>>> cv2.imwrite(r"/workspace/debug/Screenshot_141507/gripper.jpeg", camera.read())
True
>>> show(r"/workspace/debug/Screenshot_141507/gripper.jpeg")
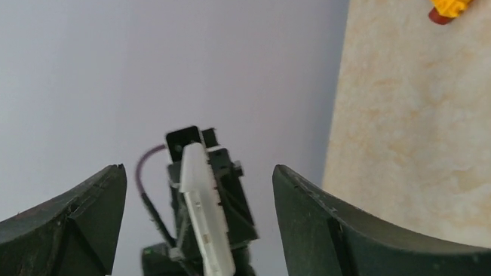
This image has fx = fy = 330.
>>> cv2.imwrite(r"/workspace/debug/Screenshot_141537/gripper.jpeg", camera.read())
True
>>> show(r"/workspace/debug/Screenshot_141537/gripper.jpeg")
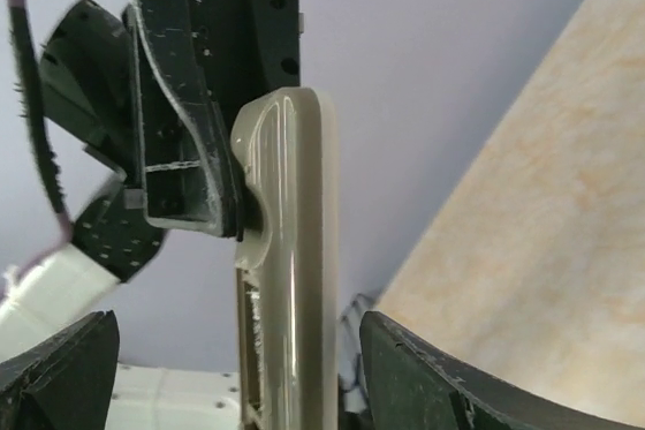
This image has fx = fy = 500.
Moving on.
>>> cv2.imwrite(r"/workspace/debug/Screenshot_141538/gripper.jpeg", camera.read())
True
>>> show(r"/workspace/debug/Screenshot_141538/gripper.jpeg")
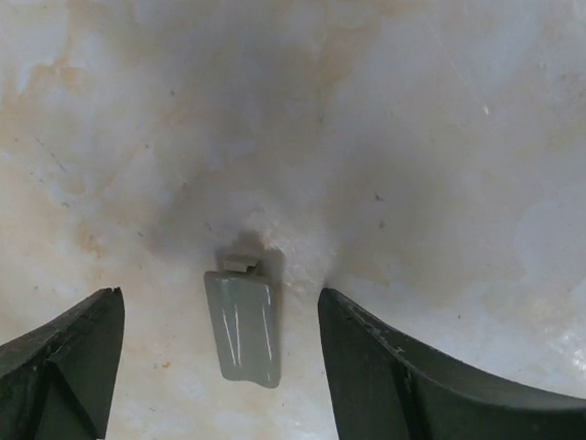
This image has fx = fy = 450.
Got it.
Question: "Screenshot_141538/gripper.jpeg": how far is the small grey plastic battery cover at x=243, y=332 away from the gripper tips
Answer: 20 mm

